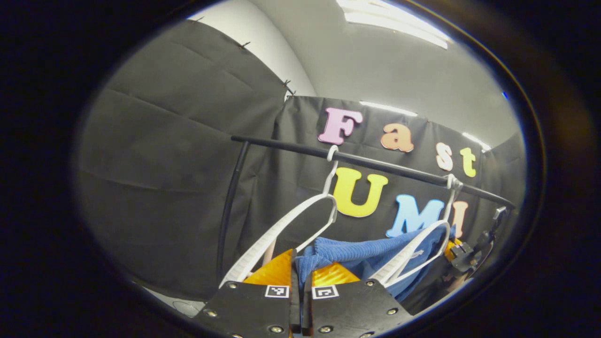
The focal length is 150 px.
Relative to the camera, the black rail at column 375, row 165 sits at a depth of 0.208 m.
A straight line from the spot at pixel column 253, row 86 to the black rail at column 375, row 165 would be 1.020 m long.
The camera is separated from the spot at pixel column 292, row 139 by 1.016 m.
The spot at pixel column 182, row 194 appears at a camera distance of 0.548 m.
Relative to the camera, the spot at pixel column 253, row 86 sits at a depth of 0.849 m.
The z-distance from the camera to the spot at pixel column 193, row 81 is 0.473 m.
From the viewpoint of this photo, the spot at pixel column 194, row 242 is 0.576 m away.
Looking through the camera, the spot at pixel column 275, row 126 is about 1.058 m away.
